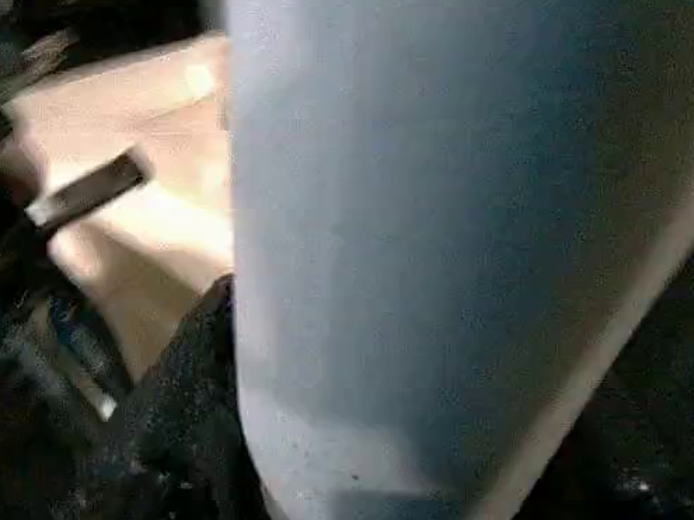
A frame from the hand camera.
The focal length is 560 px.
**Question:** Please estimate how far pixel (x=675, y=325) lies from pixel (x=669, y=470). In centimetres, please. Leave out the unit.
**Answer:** 19.6

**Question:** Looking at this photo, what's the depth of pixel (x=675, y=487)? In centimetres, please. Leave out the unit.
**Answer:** 6.4

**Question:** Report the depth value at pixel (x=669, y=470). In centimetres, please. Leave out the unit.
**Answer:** 6.5

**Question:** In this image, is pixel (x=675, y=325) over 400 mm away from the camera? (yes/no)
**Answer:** No.

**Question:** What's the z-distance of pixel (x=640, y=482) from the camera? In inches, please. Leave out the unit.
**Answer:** 2.6

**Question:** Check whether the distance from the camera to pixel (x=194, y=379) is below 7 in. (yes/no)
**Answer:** Yes.

